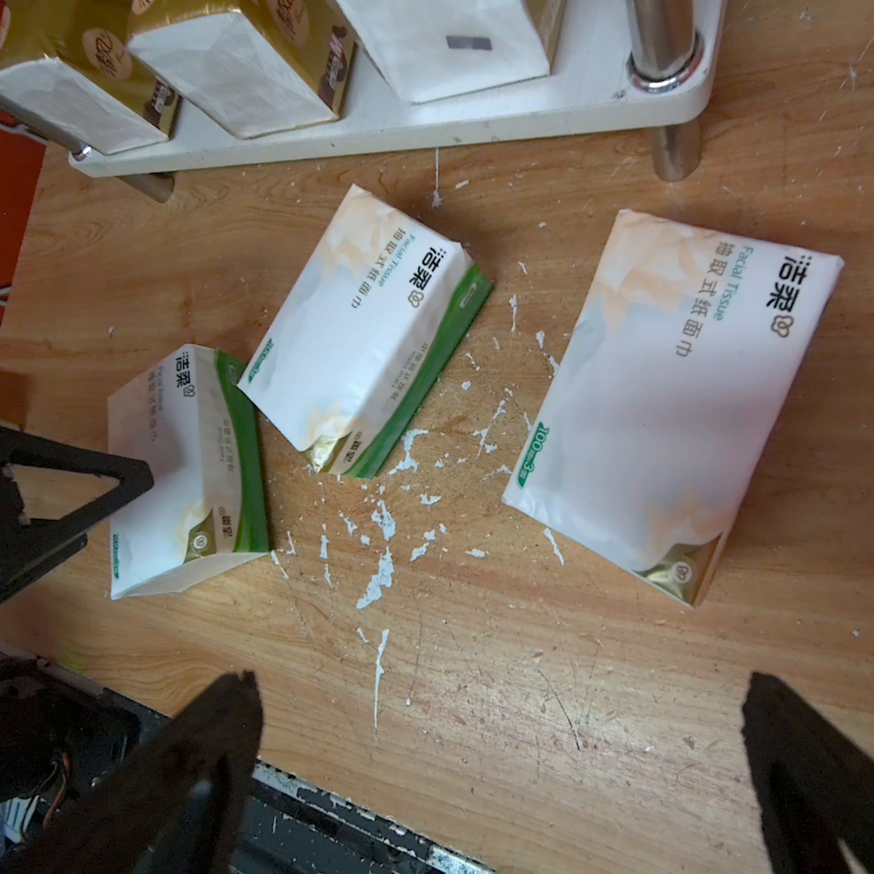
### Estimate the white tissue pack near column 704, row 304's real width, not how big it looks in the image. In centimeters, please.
8.5 cm, roughly.

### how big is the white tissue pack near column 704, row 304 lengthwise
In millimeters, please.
Probably 129 mm.

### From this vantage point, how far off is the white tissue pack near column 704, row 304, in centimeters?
It's about 19.3 cm away.

